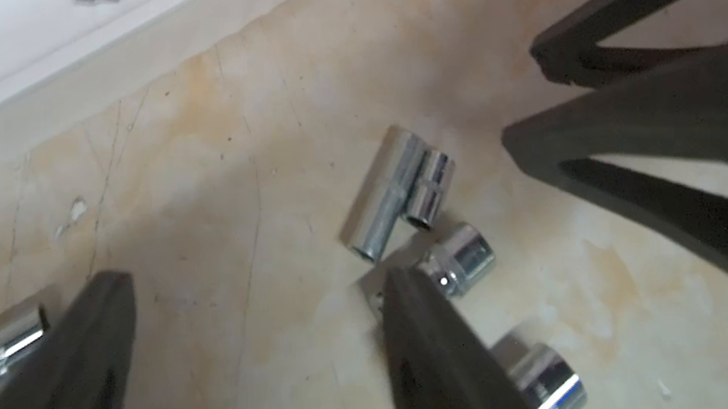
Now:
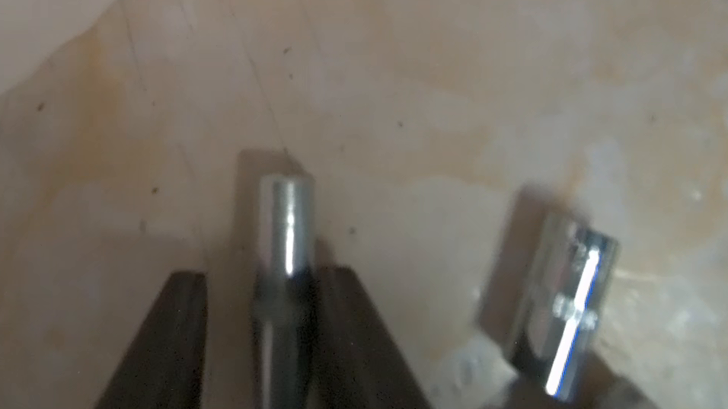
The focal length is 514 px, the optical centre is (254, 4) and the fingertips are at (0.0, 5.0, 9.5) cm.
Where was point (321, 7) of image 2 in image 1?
[319, 59]
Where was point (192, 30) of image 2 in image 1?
[252, 63]
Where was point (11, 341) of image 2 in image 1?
[141, 215]
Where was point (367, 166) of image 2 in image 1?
[339, 133]
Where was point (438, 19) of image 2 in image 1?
[374, 69]
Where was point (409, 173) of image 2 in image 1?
[359, 137]
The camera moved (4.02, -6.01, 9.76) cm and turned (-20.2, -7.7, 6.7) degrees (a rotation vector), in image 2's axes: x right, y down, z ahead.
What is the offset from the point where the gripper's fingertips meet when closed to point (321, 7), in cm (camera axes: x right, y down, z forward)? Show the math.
In image 1: (319, 59)
Lens distortion: small
With the camera's turn undone = (319, 59) rotated by (20.2, 7.7, -6.7) degrees = (390, -139)
Disparity in y = -139 - 7 = -146 px
Pixels from centre = -139 - 4 = -143 px
Depth = (focal length × move down - pixels from centre × move ahead) / disparity = (514 × (-6.01) - (-143) × 9.76) / (-146) = (-3089.14 - (-1395.68)) / (-146) = -1693.46 / (-146) = 11.6 cm
Right of the camera = (x - centre x) × depth / focal length = (321 - 254) × 11.6 / 514 = 1.5 cm
Down from the camera = (y - centre y) × depth / focal length = (7 - 4) × 11.6 / 514 = 0.1 cm
Offset = (right, down, depth) - fingertips = (1.5, 0.1, 11.6) - (0.0, 5.0, 9.5) = (1.5, -4.9, 2.1) cm
Between the fingers? no
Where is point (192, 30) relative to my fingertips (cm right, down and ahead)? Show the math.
In image 1: (252, 63)
Lens distortion: small
With the camera's turn undone = (252, 63) rotated by (20.2, 7.7, -6.7) degrees = (319, -125)
Disparity in y = -125 - 30 = -155 px
Pixels from centre = -125 - 4 = -129 px
Depth = (focal length × move down - pixels from centre × move ahead) / disparity = (514 × (-6.01) - (-129) × 9.76) / (-155) = (-3089.14 - (-1259.04)) / (-155) = -1830.1 / (-155) = 11.8 cm
Right of the camera = (x - centre x) × depth / focal length = (192 - 254) × 11.8 / 514 = -1.4 cm
Down from the camera = (y - centre y) × depth / focal length = (30 - 4) × 11.8 / 514 = 0.6 cm
Offset = (right, down, depth) - fingertips = (-1.4, 0.6, 11.8) - (0.0, 5.0, 9.5) = (-1.4, -4.4, 2.3) cm
Between the fingers? no
